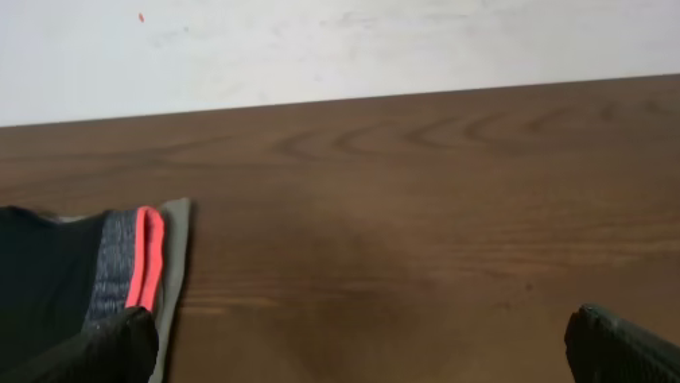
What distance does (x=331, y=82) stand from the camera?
0.702m

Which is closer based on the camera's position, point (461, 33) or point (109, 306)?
point (109, 306)

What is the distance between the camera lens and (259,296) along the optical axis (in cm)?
51.9

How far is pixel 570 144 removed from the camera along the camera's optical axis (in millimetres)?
653

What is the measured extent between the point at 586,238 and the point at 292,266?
378mm

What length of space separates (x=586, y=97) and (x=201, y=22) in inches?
24.74

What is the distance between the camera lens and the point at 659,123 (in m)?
0.677

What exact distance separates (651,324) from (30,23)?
858 millimetres

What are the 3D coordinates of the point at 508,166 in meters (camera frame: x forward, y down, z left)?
(0.630, -0.037, -0.248)

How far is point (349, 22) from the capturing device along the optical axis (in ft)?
2.042

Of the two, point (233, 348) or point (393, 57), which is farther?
point (393, 57)

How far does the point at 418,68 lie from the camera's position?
69.2cm

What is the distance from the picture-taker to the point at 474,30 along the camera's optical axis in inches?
25.50

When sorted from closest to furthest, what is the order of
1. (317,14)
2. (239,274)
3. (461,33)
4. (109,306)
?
(109,306) → (239,274) → (317,14) → (461,33)

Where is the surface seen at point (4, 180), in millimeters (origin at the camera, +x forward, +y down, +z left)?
(642, -17, 475)

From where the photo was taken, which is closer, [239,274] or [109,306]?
[109,306]

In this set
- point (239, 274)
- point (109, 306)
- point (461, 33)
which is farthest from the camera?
point (461, 33)

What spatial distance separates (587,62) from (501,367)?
0.538 m

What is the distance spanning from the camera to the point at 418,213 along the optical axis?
0.584 m

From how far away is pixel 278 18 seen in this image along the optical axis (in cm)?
60.9

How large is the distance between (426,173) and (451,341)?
9.50 inches

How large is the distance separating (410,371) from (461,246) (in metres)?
0.170

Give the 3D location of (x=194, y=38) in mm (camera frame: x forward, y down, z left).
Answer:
(623, -218, 206)
